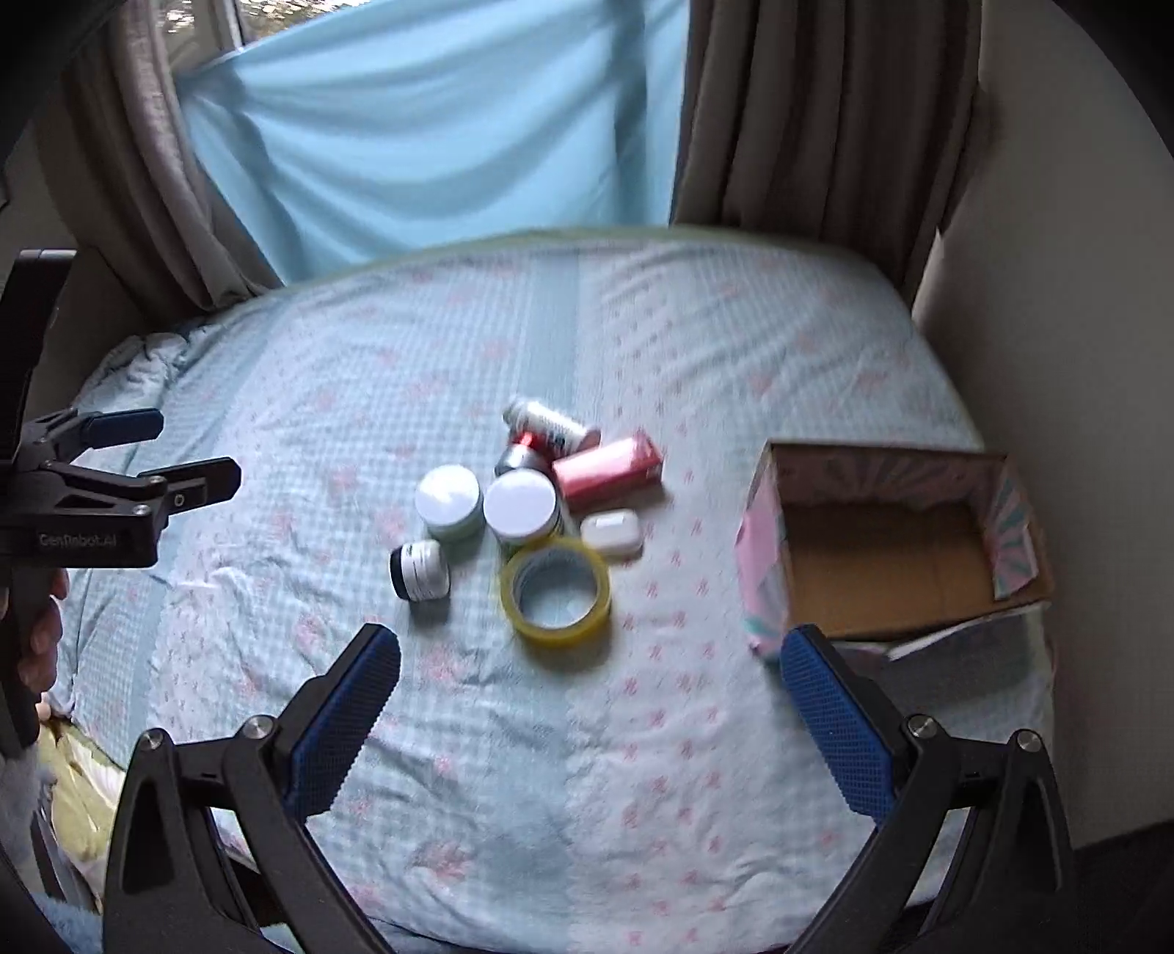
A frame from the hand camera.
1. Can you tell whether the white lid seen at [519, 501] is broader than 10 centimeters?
nope
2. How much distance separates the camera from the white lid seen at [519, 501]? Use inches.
16.0 inches
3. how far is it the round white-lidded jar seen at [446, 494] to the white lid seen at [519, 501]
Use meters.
0.089 meters
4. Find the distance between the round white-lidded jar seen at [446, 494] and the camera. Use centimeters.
44.3 centimeters
